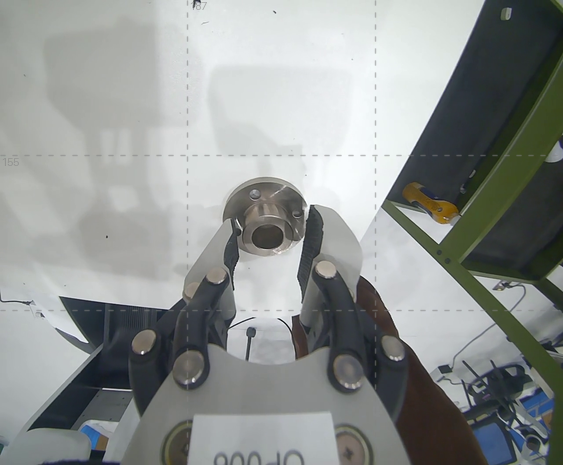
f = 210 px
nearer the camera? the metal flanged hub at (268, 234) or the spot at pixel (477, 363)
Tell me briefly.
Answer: I'd say the metal flanged hub at (268, 234).
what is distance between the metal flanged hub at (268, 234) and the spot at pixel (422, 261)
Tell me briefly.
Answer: Estimated: 1226 millimetres.
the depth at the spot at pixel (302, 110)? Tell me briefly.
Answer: 108 millimetres from the camera.
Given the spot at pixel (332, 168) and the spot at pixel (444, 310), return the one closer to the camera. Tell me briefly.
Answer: I'd say the spot at pixel (332, 168).
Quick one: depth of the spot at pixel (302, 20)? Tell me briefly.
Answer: Maybe 87 millimetres.
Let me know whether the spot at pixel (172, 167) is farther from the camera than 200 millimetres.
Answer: No.
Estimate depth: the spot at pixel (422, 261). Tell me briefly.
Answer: That's 1048 millimetres.
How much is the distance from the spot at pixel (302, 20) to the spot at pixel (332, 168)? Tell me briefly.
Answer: Somewhere around 71 millimetres.
